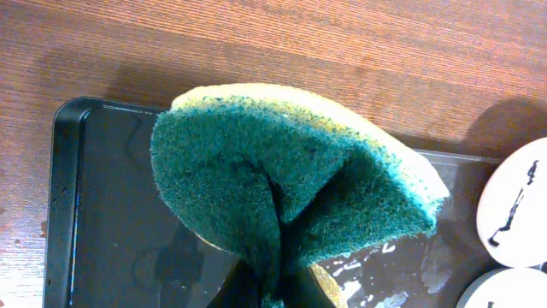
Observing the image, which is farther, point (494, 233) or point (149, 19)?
point (494, 233)

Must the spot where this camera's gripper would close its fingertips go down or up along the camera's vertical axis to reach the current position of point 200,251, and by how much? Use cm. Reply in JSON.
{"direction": "down", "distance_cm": 7.0}

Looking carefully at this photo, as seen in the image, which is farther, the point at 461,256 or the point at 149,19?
the point at 461,256

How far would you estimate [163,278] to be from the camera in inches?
11.55

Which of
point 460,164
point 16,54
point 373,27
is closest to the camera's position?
point 16,54

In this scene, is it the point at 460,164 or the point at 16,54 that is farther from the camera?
the point at 460,164

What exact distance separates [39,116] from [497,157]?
527 millimetres

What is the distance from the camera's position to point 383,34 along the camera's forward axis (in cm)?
31.0

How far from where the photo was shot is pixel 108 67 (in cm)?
25.4

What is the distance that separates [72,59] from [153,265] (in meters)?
0.213

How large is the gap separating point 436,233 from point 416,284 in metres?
0.073

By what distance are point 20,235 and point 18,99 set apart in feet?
0.415

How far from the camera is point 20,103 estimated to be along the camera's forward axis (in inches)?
9.58

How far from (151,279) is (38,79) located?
21.9 centimetres

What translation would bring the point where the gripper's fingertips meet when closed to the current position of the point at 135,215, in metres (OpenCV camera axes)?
(-0.139, 0.027, 0.182)

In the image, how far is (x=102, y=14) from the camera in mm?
247

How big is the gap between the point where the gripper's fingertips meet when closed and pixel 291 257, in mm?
22

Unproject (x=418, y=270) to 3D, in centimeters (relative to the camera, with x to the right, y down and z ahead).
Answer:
(19.1, 15.4, 36.6)

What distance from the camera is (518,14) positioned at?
1.136 ft

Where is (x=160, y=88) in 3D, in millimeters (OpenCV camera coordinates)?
(-110, -64, 266)

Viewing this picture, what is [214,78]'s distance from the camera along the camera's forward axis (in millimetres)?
276

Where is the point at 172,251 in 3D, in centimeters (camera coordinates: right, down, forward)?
(-10.8, 10.2, 29.1)

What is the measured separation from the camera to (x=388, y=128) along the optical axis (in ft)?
1.073

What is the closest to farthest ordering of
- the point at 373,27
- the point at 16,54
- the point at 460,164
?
the point at 16,54 < the point at 373,27 < the point at 460,164

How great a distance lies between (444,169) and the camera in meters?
0.352

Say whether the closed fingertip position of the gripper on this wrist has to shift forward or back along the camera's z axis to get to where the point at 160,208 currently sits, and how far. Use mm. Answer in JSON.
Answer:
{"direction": "forward", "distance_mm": 186}
